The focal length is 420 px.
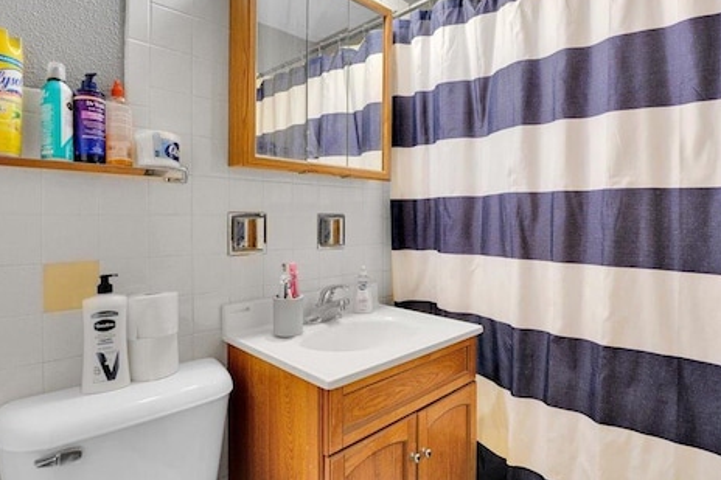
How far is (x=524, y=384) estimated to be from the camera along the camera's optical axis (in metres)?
1.32

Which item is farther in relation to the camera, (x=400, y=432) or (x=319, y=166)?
(x=319, y=166)

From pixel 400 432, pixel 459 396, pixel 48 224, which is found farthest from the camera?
pixel 459 396

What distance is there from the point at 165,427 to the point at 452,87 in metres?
1.32

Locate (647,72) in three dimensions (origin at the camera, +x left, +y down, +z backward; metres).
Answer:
(-0.74, -0.44, -1.04)

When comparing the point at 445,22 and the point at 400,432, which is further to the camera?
the point at 445,22

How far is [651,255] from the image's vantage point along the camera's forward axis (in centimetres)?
106

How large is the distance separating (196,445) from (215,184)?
2.15 ft

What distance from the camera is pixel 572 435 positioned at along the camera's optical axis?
4.03 feet

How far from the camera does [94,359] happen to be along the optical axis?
902mm

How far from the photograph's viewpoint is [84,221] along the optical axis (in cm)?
97

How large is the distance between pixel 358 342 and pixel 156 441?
64 centimetres

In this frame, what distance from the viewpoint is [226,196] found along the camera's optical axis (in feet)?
3.92

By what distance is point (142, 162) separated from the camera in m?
0.96

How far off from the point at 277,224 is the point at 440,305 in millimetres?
672

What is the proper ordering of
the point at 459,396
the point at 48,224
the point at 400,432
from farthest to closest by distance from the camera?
the point at 459,396 → the point at 400,432 → the point at 48,224

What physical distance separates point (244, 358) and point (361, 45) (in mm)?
1122

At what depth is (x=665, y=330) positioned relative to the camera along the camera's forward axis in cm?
105

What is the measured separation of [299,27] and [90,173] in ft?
2.41

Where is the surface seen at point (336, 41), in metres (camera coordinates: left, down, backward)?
(0.08, -0.68, -1.39)

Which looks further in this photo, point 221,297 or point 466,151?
point 466,151

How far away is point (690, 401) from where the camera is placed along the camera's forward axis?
1.03 m

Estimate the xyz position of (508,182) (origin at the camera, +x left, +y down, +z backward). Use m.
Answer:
(-0.48, -0.19, -1.32)
